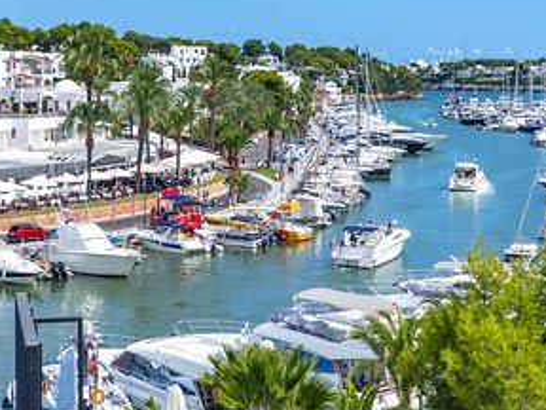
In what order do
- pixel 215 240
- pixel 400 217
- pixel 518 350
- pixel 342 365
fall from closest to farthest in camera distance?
pixel 518 350, pixel 342 365, pixel 215 240, pixel 400 217

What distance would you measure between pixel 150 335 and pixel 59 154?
104 feet

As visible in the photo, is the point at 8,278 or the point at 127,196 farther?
the point at 127,196

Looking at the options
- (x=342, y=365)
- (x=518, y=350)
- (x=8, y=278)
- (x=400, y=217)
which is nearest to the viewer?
(x=518, y=350)

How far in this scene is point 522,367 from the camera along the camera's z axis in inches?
580

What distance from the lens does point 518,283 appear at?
53.6ft

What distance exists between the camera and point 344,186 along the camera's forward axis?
74.6 metres

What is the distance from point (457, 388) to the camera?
15274 mm

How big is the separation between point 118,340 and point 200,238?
17248 mm

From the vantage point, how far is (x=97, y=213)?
60056mm

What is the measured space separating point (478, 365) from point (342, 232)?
152ft

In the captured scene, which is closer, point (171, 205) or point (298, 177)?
point (171, 205)

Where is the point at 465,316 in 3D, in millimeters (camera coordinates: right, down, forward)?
(2291, 1320, 15630)

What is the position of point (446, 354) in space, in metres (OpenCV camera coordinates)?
(2.03, 1.74, 15.39)

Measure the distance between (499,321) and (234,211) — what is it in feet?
156

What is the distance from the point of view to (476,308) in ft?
52.8

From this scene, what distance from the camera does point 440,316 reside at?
16510 millimetres

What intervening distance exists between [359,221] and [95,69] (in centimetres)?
1663

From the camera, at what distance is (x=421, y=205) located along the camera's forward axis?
245 ft

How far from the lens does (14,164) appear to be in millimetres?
66228

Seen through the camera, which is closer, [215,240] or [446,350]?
[446,350]

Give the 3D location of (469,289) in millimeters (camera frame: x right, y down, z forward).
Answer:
(2464, 1059, 16481)

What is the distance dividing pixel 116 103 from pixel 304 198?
1632 centimetres
